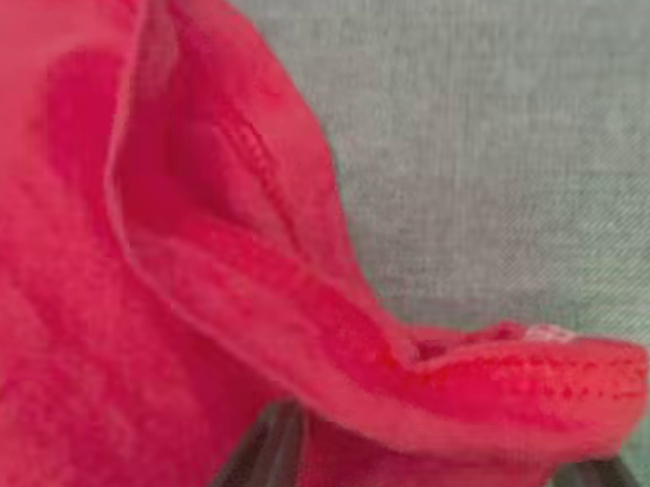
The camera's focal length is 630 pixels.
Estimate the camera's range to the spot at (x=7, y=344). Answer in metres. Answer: Approx. 0.128 meters.
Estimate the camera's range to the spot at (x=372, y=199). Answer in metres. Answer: Approx. 0.120 meters.
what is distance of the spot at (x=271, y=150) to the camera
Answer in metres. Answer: Approx. 0.123 meters.
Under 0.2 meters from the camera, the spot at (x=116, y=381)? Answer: Yep.
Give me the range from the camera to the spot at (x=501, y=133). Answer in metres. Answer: Approx. 0.117 meters.
